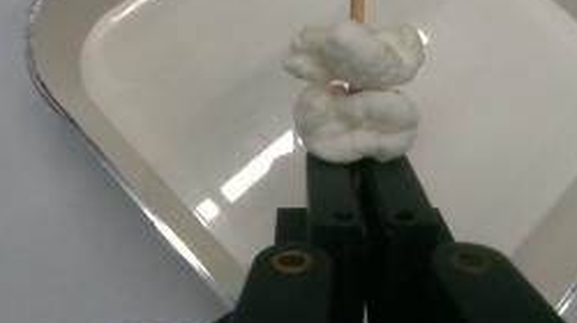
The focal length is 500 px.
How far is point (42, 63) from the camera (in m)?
0.124
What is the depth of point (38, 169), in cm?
13.3
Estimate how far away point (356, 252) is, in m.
0.079
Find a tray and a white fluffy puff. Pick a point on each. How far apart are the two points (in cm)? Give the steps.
Tray: pixel (557, 88), depth ~ 15.8 cm
White fluffy puff: pixel (354, 125), depth ~ 9.8 cm
Gap across the image ~ 7.2 cm
Depth gap = 15.8 - 9.8 = 6.0 cm
Straight-line distance = sqrt(gap across the image**2 + depth gap**2) = sqrt(7.2**2 + 6.0**2) = 9.4 cm
